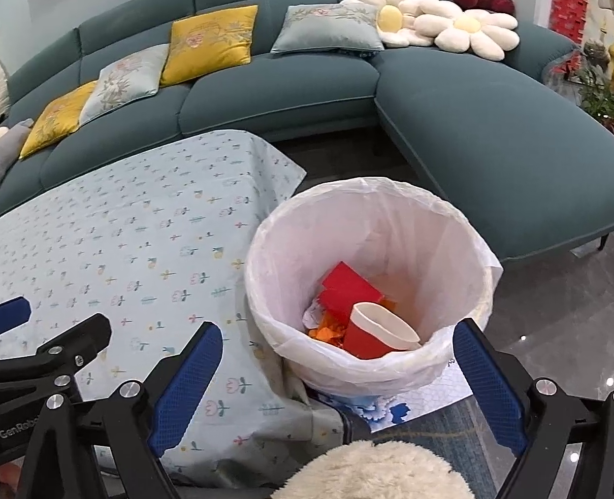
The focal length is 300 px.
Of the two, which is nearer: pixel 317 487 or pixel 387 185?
pixel 317 487

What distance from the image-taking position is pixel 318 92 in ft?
2.993

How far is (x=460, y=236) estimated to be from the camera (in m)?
0.316

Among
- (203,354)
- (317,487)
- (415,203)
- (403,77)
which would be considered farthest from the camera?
(403,77)

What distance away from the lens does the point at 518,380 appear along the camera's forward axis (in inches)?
2.77

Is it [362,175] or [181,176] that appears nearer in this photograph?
[181,176]

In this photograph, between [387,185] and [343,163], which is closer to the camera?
[387,185]

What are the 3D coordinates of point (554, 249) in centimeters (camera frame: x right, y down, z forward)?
(48.0, 0.3, 45.3)

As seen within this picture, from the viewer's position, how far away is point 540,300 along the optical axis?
68.9cm

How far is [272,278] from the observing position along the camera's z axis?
0.340 m

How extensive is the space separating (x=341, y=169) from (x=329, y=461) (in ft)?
3.649

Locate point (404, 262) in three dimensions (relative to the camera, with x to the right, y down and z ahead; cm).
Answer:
(14.1, 1.9, 42.7)

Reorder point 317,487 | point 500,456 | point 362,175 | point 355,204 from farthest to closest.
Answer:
1. point 362,175
2. point 500,456
3. point 355,204
4. point 317,487

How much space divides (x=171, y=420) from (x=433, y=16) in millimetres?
1586

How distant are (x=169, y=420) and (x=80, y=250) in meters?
0.467

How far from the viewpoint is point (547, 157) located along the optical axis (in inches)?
19.26

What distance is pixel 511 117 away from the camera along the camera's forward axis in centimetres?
58.6

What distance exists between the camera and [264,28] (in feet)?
3.688

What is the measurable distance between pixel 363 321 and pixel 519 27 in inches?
60.64

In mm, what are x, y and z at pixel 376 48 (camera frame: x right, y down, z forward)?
(240, -747, 937)

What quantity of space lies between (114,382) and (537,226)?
66.8cm

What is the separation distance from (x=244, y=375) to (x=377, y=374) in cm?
11.8

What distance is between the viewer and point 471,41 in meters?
0.948
